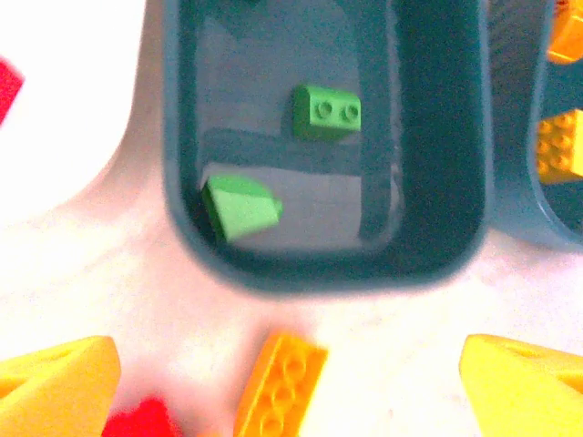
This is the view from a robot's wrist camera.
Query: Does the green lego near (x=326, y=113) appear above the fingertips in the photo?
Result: Yes.
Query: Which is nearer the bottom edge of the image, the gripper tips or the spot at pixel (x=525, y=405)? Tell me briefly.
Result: The spot at pixel (x=525, y=405) is nearer the bottom of the image than the gripper tips.
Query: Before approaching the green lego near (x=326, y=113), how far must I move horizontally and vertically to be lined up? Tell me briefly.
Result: Go 0.9 inches right and 1.5 inches up.
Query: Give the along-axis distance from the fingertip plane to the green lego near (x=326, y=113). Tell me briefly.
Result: 5.4 inches.
